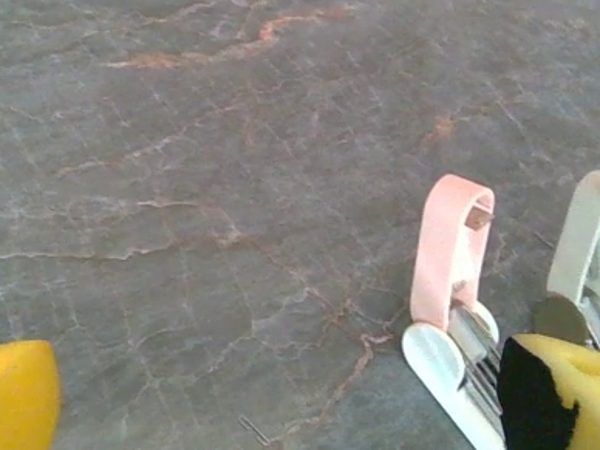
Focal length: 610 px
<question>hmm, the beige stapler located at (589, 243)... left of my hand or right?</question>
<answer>right</answer>
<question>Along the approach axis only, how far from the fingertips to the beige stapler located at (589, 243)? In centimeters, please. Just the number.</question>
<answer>13.5</answer>
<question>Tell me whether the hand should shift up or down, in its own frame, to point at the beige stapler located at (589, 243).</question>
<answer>down</answer>
